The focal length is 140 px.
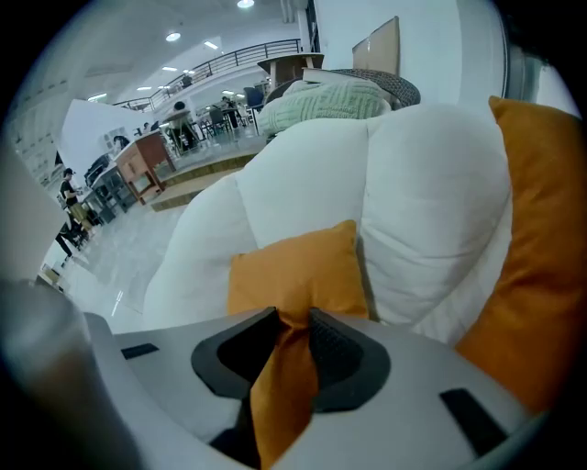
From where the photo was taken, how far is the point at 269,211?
229 millimetres

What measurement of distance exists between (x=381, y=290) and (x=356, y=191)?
0.500ft

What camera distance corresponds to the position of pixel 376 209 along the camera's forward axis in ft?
0.572

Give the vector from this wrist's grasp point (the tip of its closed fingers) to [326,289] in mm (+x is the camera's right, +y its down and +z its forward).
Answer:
(37, -7, 15)

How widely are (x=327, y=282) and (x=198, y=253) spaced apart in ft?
0.713

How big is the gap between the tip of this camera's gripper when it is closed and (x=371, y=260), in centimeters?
15.2

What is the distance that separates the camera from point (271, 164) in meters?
0.225

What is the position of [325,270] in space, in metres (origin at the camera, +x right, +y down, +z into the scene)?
(0.031, 0.029, 0.128)

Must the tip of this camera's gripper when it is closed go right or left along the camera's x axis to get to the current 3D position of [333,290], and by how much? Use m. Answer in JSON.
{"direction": "right", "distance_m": 0.044}

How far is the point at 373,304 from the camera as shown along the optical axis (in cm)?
19.0

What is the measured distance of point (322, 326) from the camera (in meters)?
0.082

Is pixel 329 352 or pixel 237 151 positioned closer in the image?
pixel 329 352

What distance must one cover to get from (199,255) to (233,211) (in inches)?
3.93

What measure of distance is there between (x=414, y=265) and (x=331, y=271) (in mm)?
119

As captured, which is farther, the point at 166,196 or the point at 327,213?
the point at 166,196

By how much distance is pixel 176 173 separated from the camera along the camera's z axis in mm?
1173

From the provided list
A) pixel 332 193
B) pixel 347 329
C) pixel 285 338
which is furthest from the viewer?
pixel 332 193

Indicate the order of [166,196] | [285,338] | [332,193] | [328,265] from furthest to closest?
[166,196], [332,193], [328,265], [285,338]

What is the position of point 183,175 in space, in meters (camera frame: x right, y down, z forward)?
(-1.123, -0.657, 1.131)

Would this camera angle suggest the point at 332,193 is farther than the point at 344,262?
Yes

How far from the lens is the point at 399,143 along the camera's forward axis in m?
0.140

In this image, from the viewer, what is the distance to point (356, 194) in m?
0.187

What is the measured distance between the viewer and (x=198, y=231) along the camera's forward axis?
0.227 m

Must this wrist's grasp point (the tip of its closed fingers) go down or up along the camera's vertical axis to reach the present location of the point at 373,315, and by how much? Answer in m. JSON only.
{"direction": "down", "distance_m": 0.070}

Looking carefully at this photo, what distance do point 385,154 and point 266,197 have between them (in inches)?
7.77

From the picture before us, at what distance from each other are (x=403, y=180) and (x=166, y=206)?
1.624 meters

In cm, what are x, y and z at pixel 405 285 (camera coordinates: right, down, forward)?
(15.3, 6.3, 15.2)
